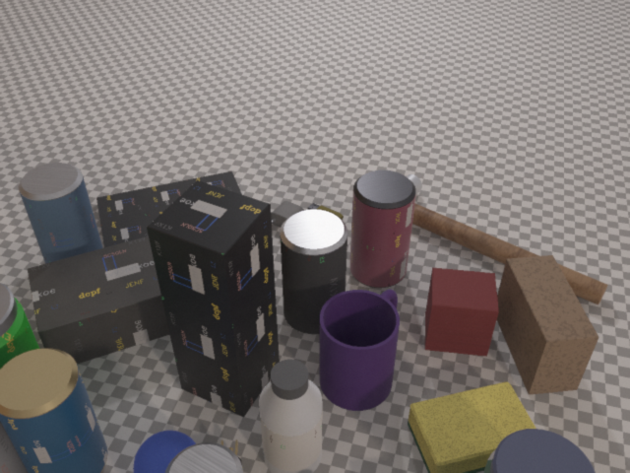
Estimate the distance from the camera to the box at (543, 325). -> 61.3 cm.
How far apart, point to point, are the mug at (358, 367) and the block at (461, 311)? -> Best guess: 12.4 cm.
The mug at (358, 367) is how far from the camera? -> Its depth is about 59.5 cm.
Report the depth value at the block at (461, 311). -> That's 65.0 cm.
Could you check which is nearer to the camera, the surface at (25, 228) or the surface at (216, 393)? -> The closer one is the surface at (216, 393).
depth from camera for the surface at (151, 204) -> It's roughly 86.1 cm from the lens.
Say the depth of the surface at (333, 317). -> Estimated at 64.1 cm.
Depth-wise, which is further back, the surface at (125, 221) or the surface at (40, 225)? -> The surface at (125, 221).
